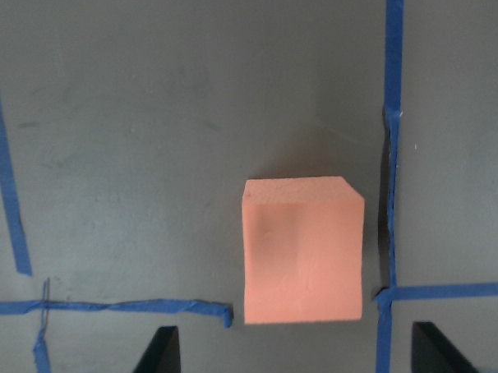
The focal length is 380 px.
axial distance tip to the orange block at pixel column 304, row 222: 2.3 cm
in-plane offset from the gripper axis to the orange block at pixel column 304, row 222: 0.6 cm to the right and 4.3 cm up
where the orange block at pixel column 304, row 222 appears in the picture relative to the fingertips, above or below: above
